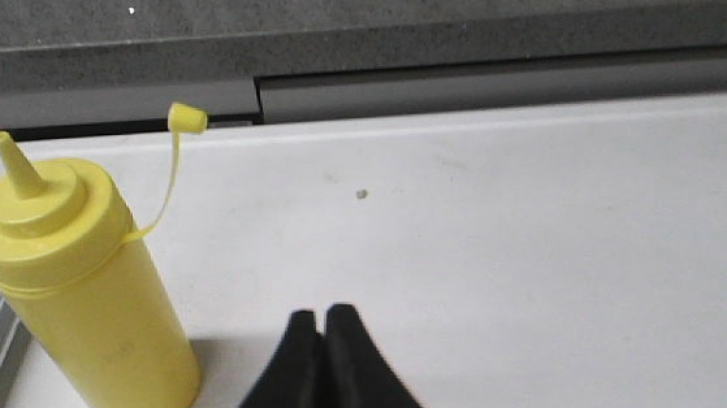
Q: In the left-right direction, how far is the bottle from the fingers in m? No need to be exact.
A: left 0.11 meters
